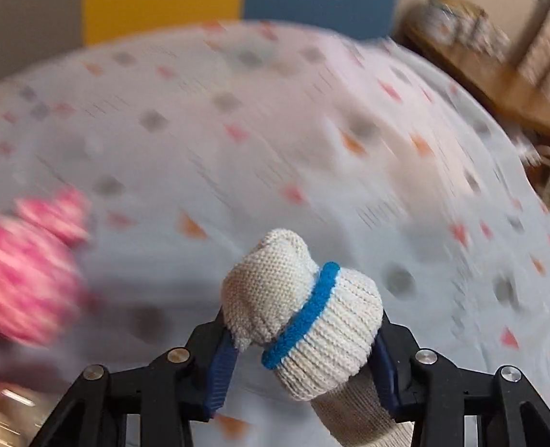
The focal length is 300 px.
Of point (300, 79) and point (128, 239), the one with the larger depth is point (300, 79).
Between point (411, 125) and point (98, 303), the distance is 388 millimetres.
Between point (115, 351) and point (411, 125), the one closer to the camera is point (115, 351).
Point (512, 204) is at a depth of 343 millimetres.
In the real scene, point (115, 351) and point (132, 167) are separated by 211 millimetres, point to point.
